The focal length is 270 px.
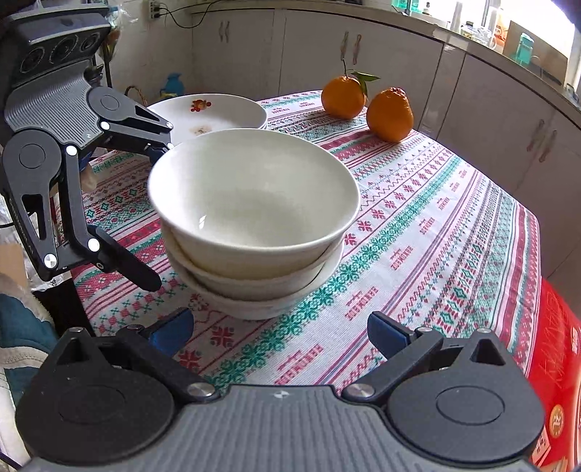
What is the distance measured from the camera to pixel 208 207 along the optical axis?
0.158m

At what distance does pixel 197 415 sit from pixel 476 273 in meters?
0.297

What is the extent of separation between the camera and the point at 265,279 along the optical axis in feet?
0.409

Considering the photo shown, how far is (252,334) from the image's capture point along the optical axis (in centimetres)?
18.0

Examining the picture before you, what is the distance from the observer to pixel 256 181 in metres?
0.172

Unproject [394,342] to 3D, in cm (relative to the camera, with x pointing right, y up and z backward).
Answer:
(4.6, -3.8, -9.9)

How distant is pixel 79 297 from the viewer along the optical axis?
177 millimetres

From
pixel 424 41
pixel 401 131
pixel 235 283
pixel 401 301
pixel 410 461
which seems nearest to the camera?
pixel 410 461

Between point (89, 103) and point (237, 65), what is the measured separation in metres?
1.558

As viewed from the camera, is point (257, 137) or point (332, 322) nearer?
point (257, 137)

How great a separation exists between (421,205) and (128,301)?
328 mm

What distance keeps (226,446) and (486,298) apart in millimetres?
285

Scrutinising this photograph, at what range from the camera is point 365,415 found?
4.6cm

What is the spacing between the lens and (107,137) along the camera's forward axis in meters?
0.151

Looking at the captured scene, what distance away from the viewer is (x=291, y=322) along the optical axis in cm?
18.8

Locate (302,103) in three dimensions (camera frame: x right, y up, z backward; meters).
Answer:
(0.041, 0.289, -0.479)

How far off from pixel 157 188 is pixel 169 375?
91 millimetres

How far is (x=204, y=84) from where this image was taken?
1.624m

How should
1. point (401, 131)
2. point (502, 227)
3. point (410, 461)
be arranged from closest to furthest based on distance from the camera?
point (410, 461), point (502, 227), point (401, 131)

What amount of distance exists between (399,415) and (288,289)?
0.301 ft

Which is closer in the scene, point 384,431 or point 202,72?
point 384,431

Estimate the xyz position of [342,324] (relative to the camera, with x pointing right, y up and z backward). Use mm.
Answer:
(44, -55, -190)

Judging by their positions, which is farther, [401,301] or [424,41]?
[424,41]
